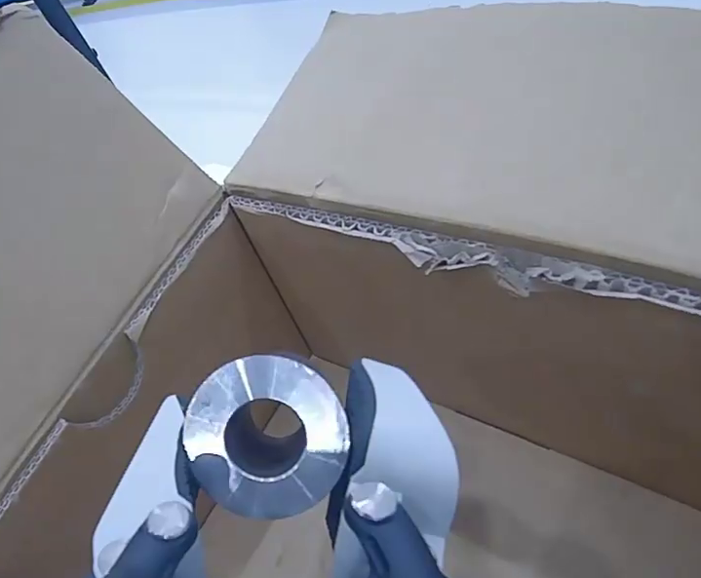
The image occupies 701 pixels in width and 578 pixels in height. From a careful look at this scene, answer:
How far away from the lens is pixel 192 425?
0.098 meters

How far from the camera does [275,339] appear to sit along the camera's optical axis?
303 millimetres

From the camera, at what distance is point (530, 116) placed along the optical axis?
0.207m

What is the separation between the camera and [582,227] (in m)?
0.173

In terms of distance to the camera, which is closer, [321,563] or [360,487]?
[360,487]

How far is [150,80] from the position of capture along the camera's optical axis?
2216 millimetres

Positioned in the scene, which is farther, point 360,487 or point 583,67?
point 583,67

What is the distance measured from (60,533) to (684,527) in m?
0.316

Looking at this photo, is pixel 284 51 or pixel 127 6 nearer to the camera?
pixel 284 51

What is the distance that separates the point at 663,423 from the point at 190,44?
256.5 centimetres

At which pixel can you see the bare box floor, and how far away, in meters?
[554, 546], 0.245 meters

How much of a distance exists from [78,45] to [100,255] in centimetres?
49.1

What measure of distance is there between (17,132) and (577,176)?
0.225 meters

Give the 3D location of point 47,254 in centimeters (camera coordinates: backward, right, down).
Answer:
(-19.6, -13.4, -1.5)

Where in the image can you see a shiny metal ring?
(209,428)

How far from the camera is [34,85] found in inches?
7.93

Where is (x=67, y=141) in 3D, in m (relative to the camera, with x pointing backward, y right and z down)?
(-0.206, -0.126, -0.066)

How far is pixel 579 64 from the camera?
0.703 feet

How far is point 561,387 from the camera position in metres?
0.226
